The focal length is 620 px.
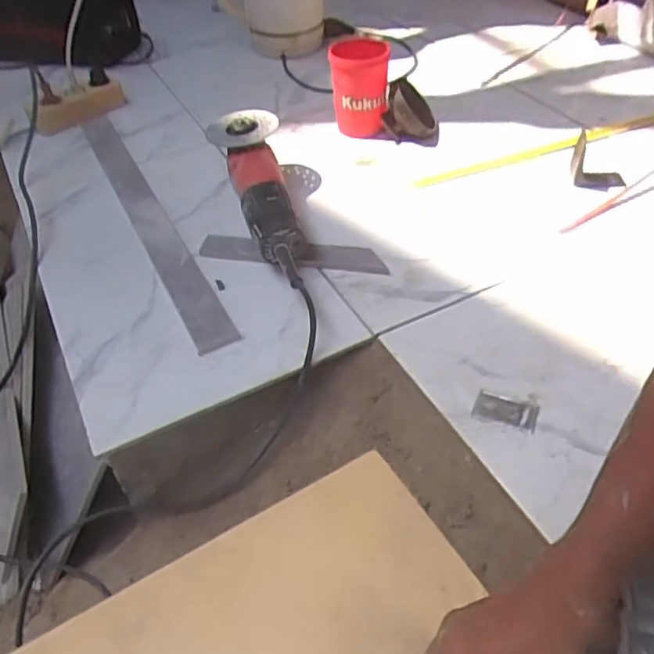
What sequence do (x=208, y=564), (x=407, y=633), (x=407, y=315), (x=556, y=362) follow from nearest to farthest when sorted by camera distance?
(x=407, y=633) < (x=208, y=564) < (x=556, y=362) < (x=407, y=315)

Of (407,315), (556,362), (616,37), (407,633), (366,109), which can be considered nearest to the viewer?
(407,633)

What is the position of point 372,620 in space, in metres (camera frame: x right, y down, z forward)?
(0.035, 0.222, 0.473)

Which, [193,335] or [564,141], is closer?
[193,335]

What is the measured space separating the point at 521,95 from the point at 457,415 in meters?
0.733

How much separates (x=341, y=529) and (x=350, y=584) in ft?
0.145

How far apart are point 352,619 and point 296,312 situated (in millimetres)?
339

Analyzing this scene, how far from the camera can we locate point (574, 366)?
0.622 meters

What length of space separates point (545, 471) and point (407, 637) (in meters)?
0.185

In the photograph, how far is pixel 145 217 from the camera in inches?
32.92

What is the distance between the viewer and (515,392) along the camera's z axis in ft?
1.981

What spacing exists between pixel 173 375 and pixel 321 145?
0.476 metres

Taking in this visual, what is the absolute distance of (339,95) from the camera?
0.948m

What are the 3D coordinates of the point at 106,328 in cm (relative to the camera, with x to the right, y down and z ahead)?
(-24.7, 0.2, 69.7)

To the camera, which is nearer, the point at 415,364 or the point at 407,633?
the point at 407,633

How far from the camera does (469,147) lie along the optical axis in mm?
949

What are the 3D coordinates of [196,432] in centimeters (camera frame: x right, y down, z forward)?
(-13.5, 10.9, 64.9)

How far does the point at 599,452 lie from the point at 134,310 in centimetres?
50.4

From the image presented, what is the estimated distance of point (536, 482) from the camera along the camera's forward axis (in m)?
0.536

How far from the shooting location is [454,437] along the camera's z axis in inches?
22.56

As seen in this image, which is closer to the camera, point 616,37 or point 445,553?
point 445,553

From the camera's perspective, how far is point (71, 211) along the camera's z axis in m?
0.873

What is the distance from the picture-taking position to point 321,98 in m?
1.078
